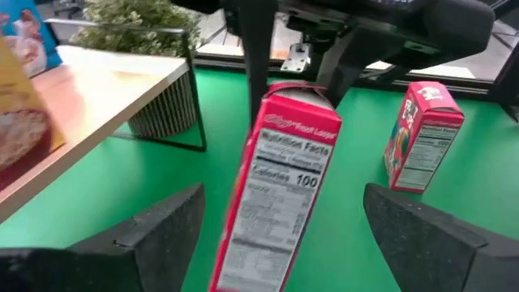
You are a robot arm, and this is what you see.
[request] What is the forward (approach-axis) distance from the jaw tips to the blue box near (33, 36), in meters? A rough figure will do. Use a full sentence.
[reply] Along the tool axis, the blue box near (33, 36) sits beyond the tool tip by 0.20 meters.
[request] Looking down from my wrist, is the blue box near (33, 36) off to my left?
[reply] yes
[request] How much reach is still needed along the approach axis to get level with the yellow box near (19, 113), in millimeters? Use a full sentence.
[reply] Measured along the approach axis, the fingertips are short of the yellow box near (19, 113) by 60 millimeters.
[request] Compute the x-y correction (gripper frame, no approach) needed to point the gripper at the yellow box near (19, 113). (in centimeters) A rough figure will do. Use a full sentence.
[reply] The sideways and vertical offset from the gripper's axis to the yellow box near (19, 113) is 16 centimeters left and 2 centimeters up.
